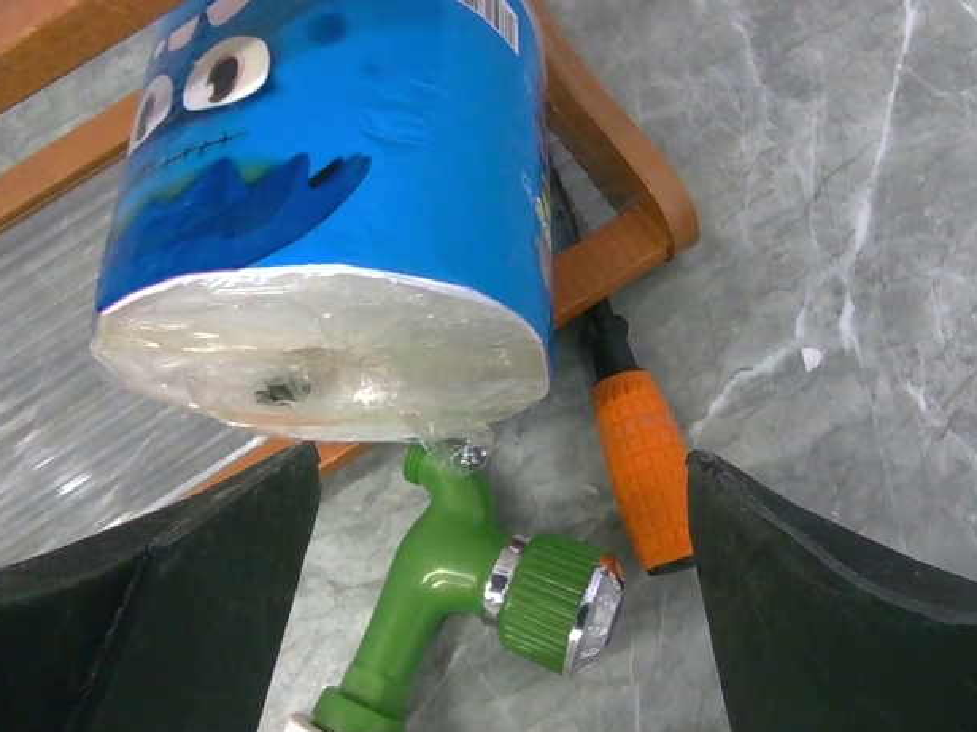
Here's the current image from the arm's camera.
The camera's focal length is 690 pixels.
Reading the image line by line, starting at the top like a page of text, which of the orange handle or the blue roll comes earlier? the blue roll
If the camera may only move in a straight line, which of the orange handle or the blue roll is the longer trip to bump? the orange handle
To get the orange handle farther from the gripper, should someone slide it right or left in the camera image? right
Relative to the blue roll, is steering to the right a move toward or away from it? away from
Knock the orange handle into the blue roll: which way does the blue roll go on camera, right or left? left
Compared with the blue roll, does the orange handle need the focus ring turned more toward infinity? yes
